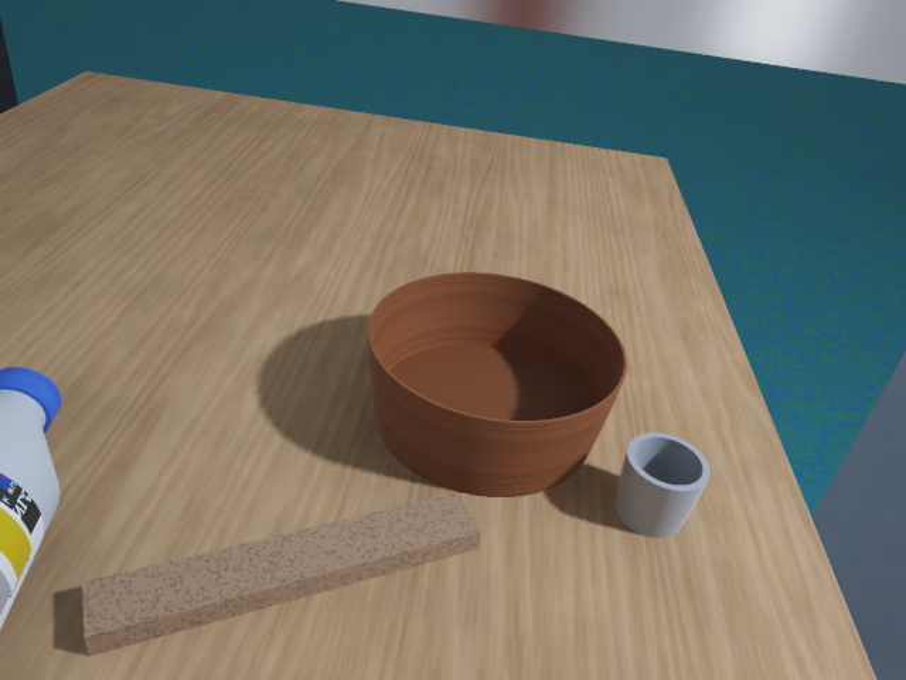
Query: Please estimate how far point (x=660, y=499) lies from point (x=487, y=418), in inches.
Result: About 3.3 inches.
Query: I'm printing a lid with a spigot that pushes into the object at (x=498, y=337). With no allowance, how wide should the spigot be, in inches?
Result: About 4.9 inches.
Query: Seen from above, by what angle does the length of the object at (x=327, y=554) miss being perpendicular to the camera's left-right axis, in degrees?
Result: About 62 degrees.
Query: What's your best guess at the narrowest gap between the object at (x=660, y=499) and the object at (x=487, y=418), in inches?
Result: About 0.6 inches.
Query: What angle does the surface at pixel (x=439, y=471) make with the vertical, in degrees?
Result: About 8 degrees.
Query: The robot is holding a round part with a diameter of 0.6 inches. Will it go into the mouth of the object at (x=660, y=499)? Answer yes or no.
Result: Yes.
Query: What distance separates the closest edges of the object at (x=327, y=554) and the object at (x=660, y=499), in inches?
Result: About 2.8 inches.
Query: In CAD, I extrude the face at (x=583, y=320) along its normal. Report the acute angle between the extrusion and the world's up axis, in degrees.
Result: About 86 degrees.
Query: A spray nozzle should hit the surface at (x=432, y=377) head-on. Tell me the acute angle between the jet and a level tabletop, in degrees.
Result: About 90 degrees.
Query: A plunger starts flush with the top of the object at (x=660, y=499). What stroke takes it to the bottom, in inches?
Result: About 1.1 inches.
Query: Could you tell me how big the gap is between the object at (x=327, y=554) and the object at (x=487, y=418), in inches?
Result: About 0.4 inches.
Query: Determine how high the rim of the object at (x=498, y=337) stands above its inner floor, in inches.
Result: About 1.8 inches.
